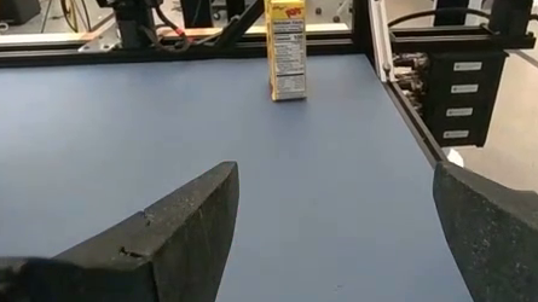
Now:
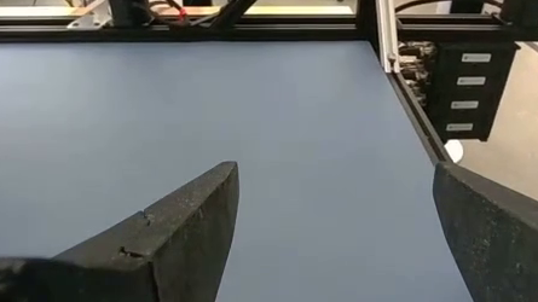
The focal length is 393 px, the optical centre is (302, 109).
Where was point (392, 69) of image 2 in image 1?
[387, 78]
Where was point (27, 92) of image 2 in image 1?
[43, 111]
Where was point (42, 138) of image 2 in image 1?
[61, 151]
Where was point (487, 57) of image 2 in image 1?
[478, 65]
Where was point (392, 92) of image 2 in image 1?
[388, 100]
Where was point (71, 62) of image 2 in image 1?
[83, 82]
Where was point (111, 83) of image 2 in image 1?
[122, 100]
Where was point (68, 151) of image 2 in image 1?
[85, 162]
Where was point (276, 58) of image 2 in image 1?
hidden
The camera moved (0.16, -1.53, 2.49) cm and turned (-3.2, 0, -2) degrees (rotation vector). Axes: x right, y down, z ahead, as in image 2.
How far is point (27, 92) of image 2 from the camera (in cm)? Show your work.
Match in image 1: (43, 111)
Lens distortion: small
Corrected for the turn = (43, 111) rotated by (3.2, 0, 2) degrees = (43, 80)
Disparity in x = 43 - 27 = 16 px
Pixels from centre = 43 - 302 = -259 px
Depth = (focal length · move right - pixels from centre · move ahead) / disparity = (393 · 0.16 - (-259) · 2.49) / 16 = (62.88 - (-644.91)) / 16 = 707.79 / 16 = 44.2 cm
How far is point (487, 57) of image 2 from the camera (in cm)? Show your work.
Match in image 1: (478, 65)
Lens distortion: small
Corrected for the turn = (478, 65) rotated by (3.2, 0, 2) degrees = (481, 49)
Disparity in y = 49 - 57 = -8 px, too small to triangulate
Depth ≈ 59.8 cm
